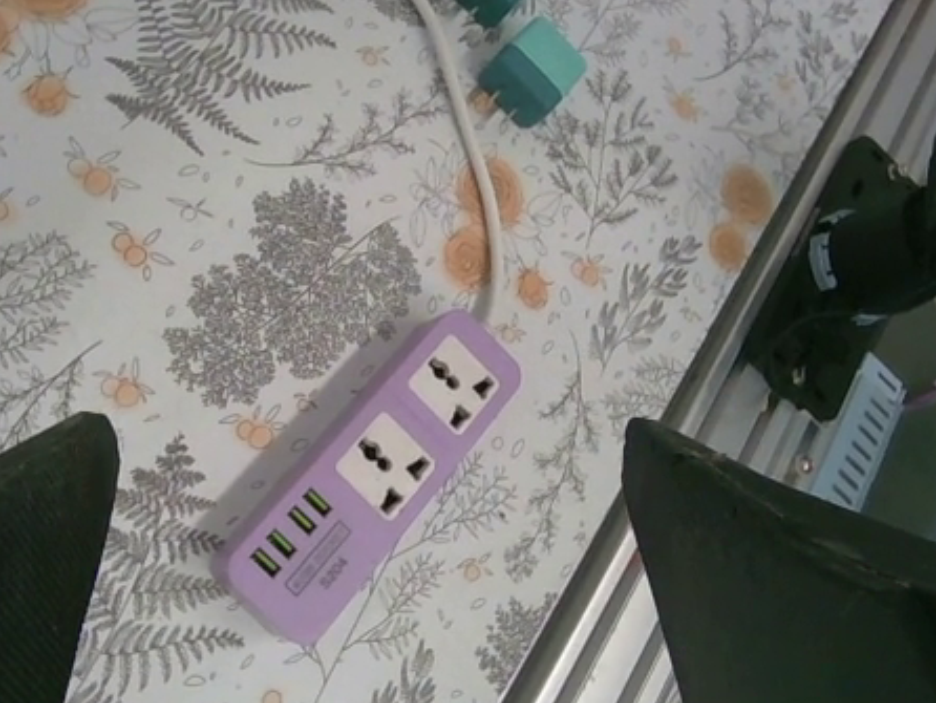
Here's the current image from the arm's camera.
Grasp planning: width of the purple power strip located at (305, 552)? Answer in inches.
2.0 inches
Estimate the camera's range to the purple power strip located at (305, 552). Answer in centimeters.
32.7 centimeters
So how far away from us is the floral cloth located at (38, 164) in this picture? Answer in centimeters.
35.4 centimeters
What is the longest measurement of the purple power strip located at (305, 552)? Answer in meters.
0.159 meters
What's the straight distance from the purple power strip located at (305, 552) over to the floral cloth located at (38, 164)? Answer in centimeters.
20.0 centimeters
